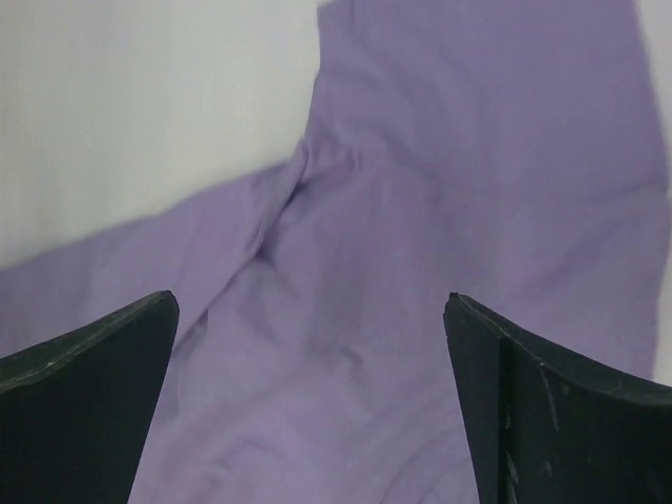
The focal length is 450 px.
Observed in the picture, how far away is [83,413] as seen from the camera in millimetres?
93

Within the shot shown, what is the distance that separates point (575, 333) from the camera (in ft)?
0.871

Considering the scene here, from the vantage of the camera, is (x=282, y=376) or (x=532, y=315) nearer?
(x=532, y=315)

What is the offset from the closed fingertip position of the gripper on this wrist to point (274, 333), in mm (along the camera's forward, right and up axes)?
(172, -34, -41)

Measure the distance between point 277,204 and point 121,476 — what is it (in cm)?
23.4

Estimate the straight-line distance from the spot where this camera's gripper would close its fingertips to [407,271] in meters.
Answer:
0.157

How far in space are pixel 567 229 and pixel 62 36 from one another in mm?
446

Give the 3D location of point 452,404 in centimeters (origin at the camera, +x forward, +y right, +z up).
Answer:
(28.4, 7.3, -9.6)

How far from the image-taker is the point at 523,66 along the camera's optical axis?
0.920 ft

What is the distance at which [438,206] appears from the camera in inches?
11.49

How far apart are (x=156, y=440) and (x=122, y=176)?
0.215 m

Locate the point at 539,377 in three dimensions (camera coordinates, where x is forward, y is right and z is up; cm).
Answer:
(8.3, 3.7, -2.3)

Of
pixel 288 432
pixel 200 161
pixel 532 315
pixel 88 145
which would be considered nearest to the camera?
pixel 532 315

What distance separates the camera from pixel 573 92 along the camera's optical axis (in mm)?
271

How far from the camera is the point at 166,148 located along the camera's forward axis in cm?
35.7

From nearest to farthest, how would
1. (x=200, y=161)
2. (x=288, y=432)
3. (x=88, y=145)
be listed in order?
(x=288, y=432) → (x=200, y=161) → (x=88, y=145)

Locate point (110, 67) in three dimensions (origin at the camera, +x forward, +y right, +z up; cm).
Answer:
(37.8, -19.4, 15.9)

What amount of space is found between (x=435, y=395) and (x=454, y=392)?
0.039ft

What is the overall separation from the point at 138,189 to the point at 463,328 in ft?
1.040

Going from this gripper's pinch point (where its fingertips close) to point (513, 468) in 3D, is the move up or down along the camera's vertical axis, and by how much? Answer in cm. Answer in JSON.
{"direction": "down", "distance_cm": 2.8}

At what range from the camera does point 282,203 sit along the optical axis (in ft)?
1.061

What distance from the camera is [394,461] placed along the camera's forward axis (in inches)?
11.54

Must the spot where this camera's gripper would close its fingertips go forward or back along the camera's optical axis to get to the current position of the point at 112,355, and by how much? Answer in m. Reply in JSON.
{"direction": "back", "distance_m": 0.045}

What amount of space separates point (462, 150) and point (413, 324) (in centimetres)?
11.6

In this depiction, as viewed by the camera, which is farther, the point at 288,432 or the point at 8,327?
the point at 8,327

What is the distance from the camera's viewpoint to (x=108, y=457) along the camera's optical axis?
0.103 m
